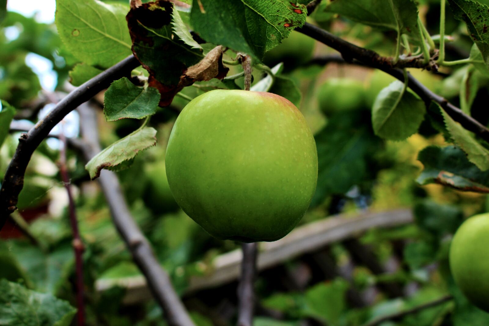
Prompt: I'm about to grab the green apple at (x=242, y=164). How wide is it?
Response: 7.3 cm

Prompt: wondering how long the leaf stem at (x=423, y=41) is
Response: 2.6 cm

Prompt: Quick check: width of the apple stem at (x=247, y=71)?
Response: 0.4 cm

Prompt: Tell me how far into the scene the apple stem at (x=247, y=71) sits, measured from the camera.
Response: 29.4 cm

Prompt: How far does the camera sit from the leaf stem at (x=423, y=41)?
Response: 31.4 cm

